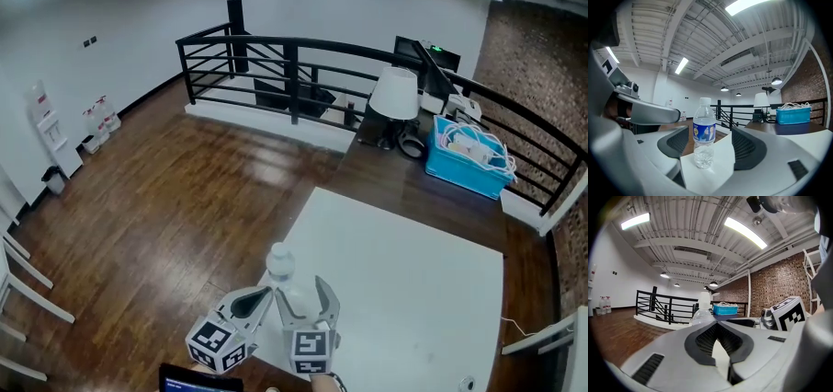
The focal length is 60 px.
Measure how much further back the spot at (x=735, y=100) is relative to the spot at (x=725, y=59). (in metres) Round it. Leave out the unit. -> 3.8
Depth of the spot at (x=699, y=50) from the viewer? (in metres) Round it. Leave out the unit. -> 1.8
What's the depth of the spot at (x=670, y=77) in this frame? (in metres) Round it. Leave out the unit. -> 2.7
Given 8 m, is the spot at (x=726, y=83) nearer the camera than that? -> Yes.
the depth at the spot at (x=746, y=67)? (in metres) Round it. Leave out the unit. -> 2.5
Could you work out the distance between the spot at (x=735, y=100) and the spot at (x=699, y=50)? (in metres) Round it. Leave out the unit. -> 5.2
